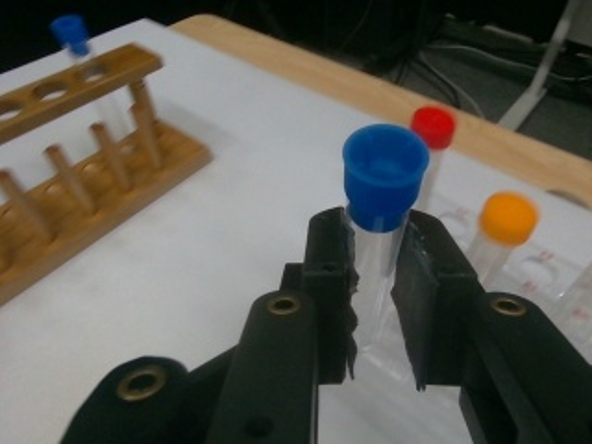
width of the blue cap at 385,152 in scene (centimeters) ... 1.2
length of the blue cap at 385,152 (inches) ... 0.7
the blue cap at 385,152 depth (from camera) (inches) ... 2.6
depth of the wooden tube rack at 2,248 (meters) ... 0.261
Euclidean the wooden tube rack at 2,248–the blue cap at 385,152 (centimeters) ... 29.9
